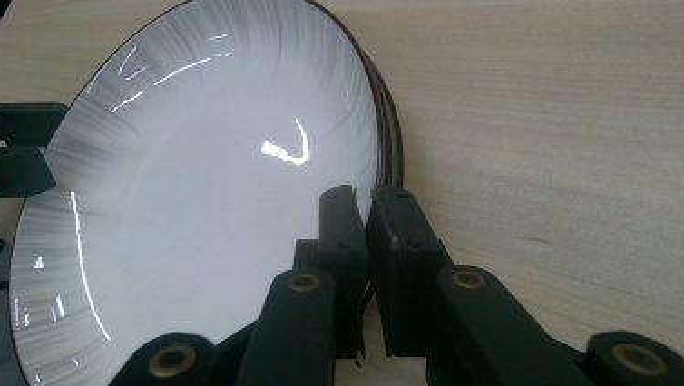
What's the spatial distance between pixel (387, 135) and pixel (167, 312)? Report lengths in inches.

about 5 in

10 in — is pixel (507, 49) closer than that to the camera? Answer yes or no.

yes

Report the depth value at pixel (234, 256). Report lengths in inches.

about 7 in

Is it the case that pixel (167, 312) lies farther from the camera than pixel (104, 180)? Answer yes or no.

no

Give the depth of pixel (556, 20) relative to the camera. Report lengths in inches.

about 6 in

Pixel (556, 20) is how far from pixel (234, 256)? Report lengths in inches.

about 6 in

